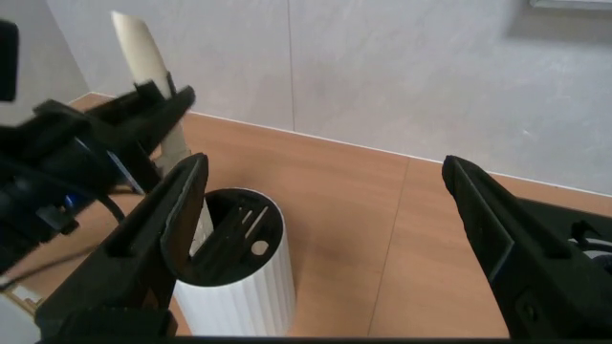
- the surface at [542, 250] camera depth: 3.1 inches
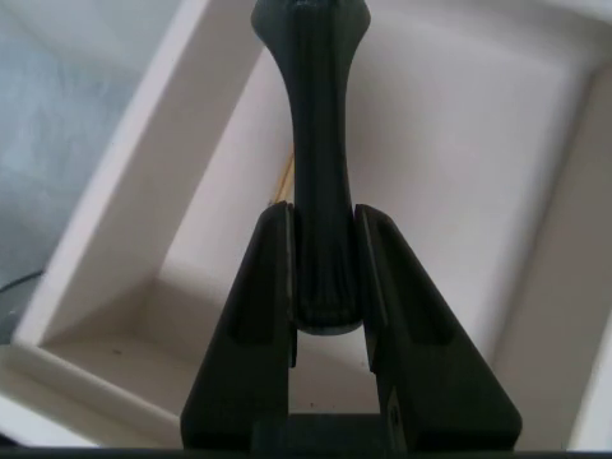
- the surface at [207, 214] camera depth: 16.3 inches
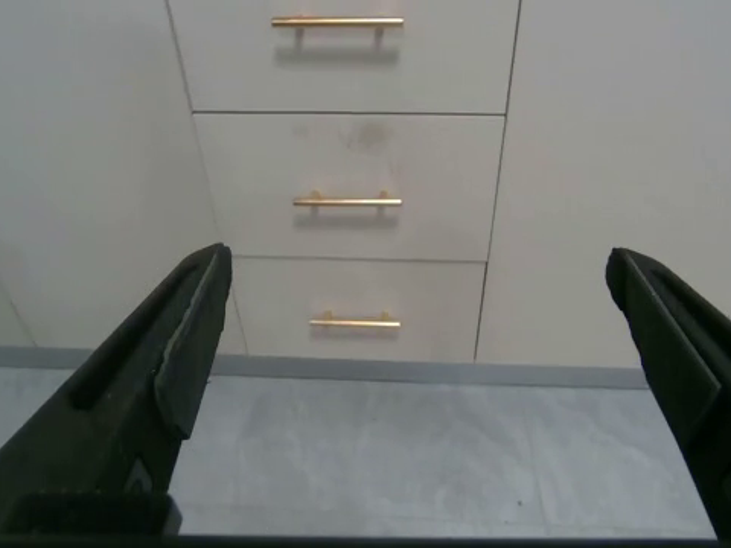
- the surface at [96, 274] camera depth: 34.7 inches
